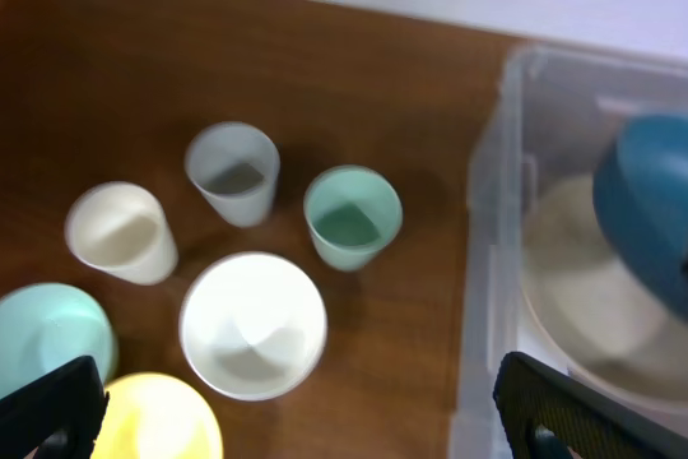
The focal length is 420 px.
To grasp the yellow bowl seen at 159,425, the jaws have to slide left.
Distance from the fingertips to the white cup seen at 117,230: 33.9 cm.
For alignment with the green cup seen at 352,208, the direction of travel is right.
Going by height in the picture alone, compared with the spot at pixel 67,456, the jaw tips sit higher.
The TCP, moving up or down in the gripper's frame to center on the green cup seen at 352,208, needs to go 8.8 cm down.
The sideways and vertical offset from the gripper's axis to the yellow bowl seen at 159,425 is 12.3 cm left and 23.2 cm down.
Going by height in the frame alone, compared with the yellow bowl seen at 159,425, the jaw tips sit higher.
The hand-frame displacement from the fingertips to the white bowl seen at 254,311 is 4.7 cm left, 16.8 cm down and 24.6 cm forward.
